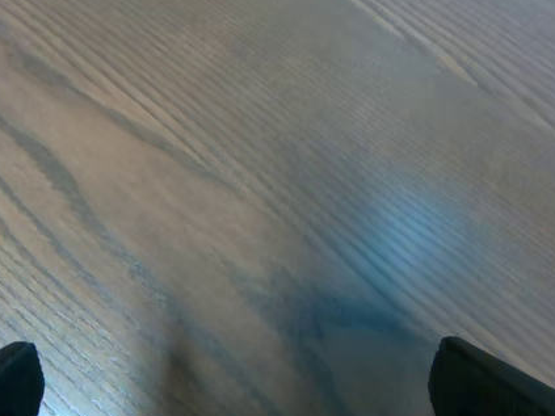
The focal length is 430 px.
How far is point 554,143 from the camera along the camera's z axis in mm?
305

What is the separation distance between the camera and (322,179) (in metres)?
0.25

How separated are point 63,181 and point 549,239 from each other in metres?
0.28

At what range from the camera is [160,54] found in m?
0.26

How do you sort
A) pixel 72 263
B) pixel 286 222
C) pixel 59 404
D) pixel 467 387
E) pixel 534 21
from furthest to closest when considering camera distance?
pixel 534 21 → pixel 286 222 → pixel 72 263 → pixel 59 404 → pixel 467 387

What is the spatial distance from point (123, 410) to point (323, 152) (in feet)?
0.56

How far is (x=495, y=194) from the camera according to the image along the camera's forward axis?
273 millimetres

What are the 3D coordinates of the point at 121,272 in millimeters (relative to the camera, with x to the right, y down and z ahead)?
(-75, 31, 197)

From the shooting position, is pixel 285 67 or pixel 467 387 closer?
pixel 467 387

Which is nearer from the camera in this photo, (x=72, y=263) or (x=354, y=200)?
(x=72, y=263)

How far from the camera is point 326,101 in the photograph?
0.28 metres

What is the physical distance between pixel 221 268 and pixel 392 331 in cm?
9.1

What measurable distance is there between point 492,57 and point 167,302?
11.55 inches

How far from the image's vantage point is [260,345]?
199 mm

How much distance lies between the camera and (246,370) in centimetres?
19.3

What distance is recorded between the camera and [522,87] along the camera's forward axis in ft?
1.06

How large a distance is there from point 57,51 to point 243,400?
222mm

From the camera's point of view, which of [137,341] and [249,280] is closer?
[137,341]

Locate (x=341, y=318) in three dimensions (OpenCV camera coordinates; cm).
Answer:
(3.1, 5.4, 21.5)

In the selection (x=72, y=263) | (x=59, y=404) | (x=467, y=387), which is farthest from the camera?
(x=72, y=263)

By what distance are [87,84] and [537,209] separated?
0.919 feet

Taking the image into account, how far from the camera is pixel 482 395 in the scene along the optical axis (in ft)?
0.24

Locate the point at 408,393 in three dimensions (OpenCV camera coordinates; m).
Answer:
(0.061, 0.087, 0.207)
